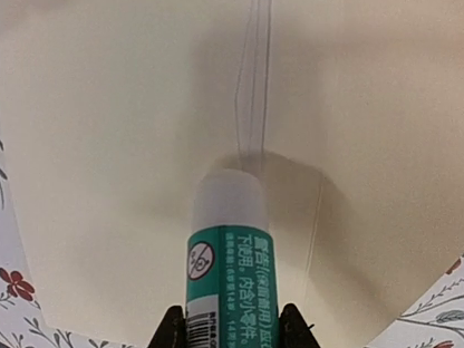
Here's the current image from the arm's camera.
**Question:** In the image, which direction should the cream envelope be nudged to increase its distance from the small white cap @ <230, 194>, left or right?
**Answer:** right

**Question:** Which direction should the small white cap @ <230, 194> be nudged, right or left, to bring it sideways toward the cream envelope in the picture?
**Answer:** right

